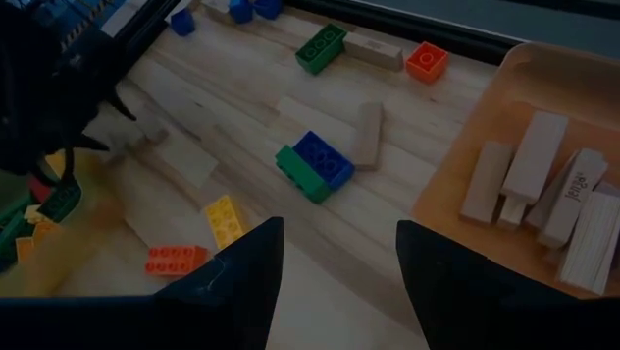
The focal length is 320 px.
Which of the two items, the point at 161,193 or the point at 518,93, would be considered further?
the point at 161,193

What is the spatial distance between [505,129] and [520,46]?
7.6 cm

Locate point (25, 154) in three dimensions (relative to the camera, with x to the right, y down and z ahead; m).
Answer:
(-0.308, -0.022, 0.346)

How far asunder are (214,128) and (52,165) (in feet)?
0.758

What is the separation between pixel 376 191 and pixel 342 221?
4.6cm

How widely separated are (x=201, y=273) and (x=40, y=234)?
0.457 metres

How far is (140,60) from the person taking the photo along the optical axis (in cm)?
56.4

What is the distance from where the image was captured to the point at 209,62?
49.6 cm

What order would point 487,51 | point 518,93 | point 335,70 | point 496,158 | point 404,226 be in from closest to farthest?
point 404,226 → point 496,158 → point 518,93 → point 487,51 → point 335,70

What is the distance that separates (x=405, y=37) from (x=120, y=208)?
17.04 inches

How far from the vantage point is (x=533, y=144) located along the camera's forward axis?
251 millimetres

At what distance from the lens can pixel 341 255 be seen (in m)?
0.309

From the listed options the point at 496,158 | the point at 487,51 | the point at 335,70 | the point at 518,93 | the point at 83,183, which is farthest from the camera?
the point at 83,183

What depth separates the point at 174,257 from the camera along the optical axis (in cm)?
34.9

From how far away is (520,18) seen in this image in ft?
4.189

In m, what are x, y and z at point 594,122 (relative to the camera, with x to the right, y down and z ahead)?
(0.251, -0.046, 0.276)

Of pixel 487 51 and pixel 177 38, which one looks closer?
pixel 487 51

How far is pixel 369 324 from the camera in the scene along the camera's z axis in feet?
0.908

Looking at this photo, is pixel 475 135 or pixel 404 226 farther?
pixel 475 135

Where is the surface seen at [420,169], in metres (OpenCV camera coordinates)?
(0.110, -0.005, 0.316)

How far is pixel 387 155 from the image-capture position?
334 mm

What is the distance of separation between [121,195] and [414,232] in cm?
45.8

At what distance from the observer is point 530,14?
1267mm
